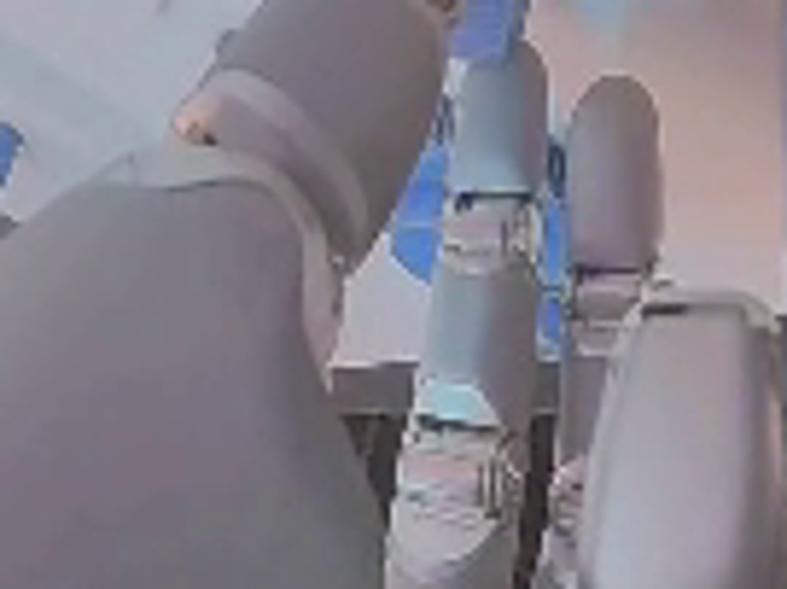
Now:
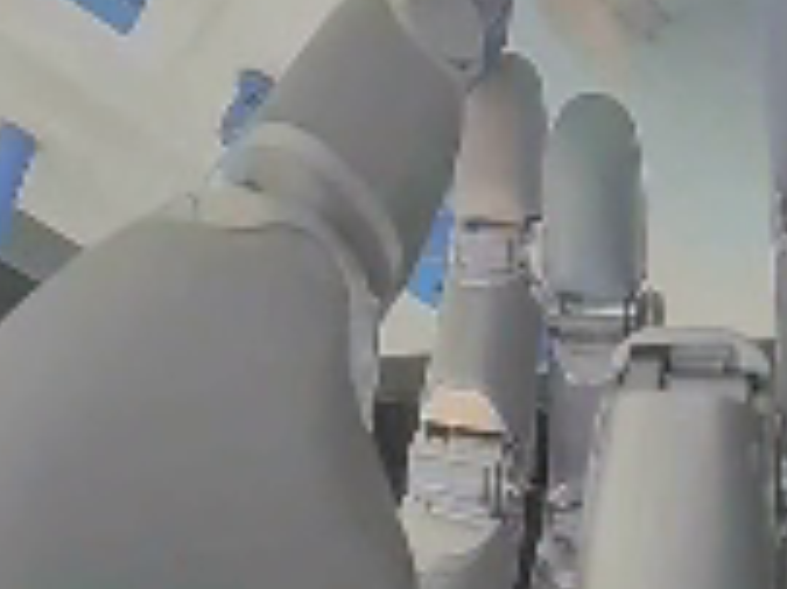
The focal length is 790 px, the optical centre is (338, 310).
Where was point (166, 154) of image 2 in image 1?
[134, 128]
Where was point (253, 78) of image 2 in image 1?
[227, 40]
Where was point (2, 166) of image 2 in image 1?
out of view
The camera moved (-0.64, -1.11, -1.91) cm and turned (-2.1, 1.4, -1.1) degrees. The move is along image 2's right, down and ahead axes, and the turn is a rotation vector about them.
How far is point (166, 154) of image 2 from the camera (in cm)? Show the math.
Same point in image 1: (134, 128)
Lens distortion: too large to triangulate
Depth: about 25.5 cm
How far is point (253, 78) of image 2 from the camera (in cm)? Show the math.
Same point in image 1: (227, 40)
Lens distortion: too large to triangulate
Depth: about 19.1 cm
